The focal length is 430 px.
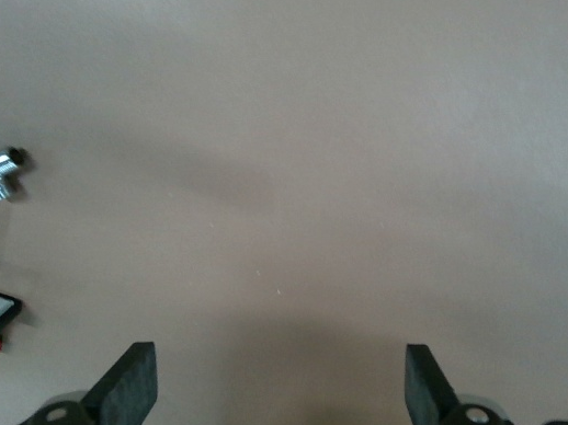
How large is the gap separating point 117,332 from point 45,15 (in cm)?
27.8

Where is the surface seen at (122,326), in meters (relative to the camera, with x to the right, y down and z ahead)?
(-0.152, 0.108, 0.409)

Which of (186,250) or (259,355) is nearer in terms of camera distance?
(186,250)

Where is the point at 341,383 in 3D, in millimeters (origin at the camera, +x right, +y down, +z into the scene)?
(56, 166, 410)

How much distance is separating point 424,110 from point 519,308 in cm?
20.1

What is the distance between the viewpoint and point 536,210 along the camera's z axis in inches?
13.63

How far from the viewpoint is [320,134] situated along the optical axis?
1.122 ft

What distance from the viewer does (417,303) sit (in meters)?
0.379

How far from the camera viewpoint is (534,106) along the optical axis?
0.322 meters

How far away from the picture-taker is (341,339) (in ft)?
1.298

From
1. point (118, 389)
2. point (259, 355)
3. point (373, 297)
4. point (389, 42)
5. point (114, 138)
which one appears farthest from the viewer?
point (259, 355)

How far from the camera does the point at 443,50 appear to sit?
316mm

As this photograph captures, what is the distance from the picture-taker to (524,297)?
0.370m

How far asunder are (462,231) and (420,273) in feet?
0.168

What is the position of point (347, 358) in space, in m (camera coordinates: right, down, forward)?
(0.060, 0.139, 0.402)

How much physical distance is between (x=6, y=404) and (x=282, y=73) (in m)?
0.428

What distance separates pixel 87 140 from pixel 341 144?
210mm

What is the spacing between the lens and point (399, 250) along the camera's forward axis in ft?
1.200

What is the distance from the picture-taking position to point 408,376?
0.483 ft

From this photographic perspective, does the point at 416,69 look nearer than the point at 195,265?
Yes

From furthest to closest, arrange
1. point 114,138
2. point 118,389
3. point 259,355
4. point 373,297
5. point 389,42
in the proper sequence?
point 259,355 > point 373,297 > point 114,138 > point 389,42 > point 118,389

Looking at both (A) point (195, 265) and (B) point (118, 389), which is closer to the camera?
(B) point (118, 389)

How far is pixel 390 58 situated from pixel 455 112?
0.220 feet
